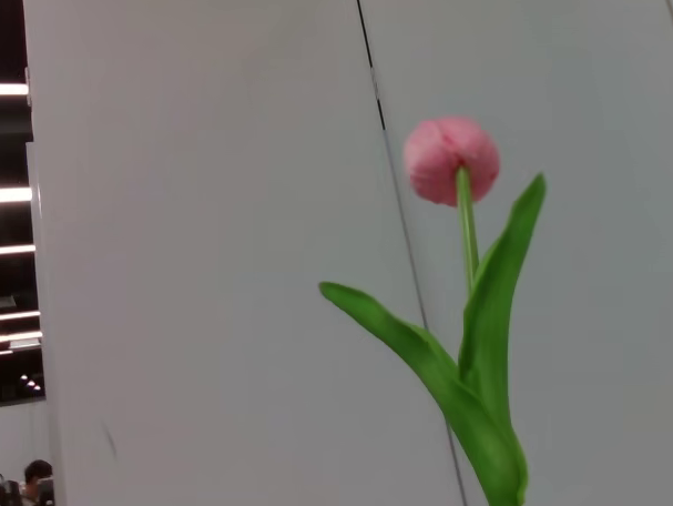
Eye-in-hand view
[INFO] depth to the surface at <235, 59>: 27.7 inches.
[INFO] camera depth of the surface at <59, 226>: 24.5 inches.
[INFO] the surface at <218, 358> camera distance: 25.3 inches.
[INFO] the surface at <308, 503> distance from viewpoint: 25.5 inches.
